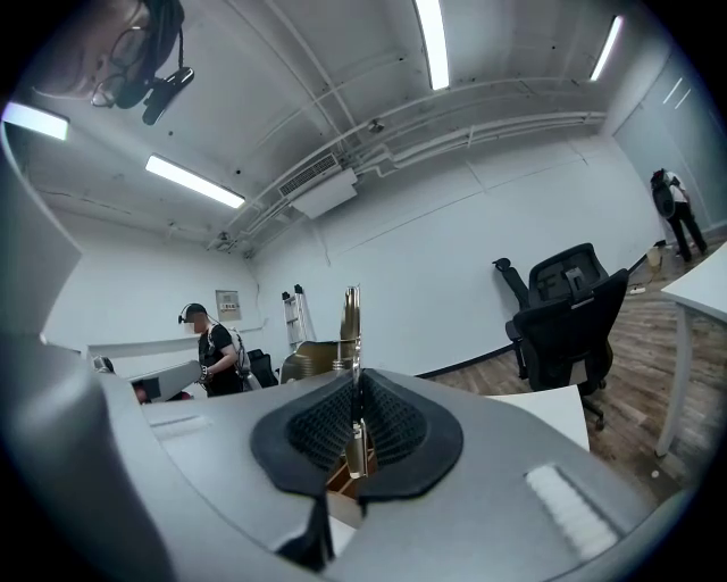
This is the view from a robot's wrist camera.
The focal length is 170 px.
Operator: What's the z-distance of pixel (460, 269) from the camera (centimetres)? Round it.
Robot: 205 cm.
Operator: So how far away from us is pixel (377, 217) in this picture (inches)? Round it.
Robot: 99 in.
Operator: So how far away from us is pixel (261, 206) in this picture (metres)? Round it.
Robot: 2.34 m.
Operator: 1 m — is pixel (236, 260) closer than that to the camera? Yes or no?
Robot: No.
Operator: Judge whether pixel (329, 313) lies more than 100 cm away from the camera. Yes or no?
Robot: Yes.
